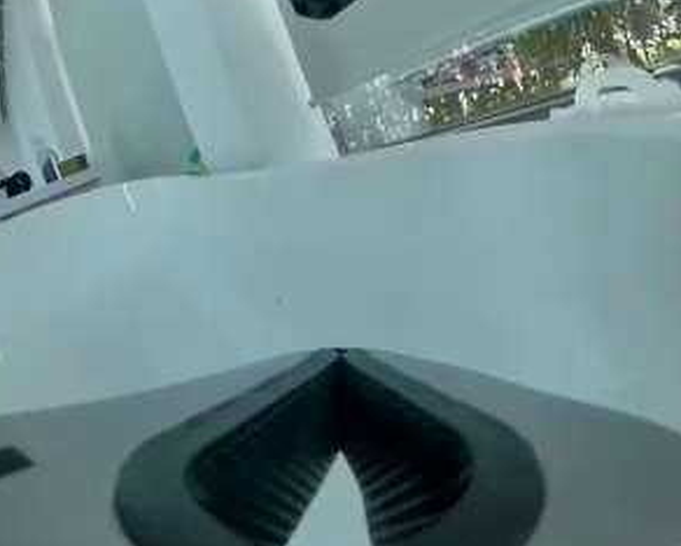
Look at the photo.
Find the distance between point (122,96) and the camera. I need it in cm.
Approx. 111.2 cm
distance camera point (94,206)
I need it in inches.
Approx. 29.2 in
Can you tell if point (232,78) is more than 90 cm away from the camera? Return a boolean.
False
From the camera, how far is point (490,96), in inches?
Approx. 23.6 in
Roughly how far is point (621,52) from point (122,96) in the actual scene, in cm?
Approx. 153.8 cm
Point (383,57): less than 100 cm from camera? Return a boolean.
True
